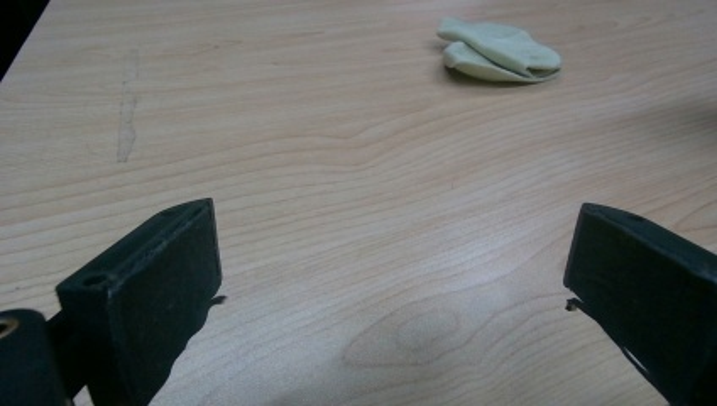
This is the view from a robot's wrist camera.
(1) What's the spatial distance between point [579, 347] and point [318, 263]?
Options: 10.1 centimetres | 4.9 centimetres
Solution: 10.1 centimetres
(2) Looking at this photo, what's the depth of point [450, 362]?
Options: 12.4 centimetres | 127.6 centimetres | 26.9 centimetres | 58.6 centimetres
Solution: 12.4 centimetres
(3) Please tell me the depth of point [318, 263] as seen from the camera.
Options: 15.1 centimetres | 63.9 centimetres | 31.1 centimetres
Solution: 15.1 centimetres
(4) Range to point [416, 327]?
Options: 13.3 centimetres | 7.7 centimetres
Solution: 13.3 centimetres
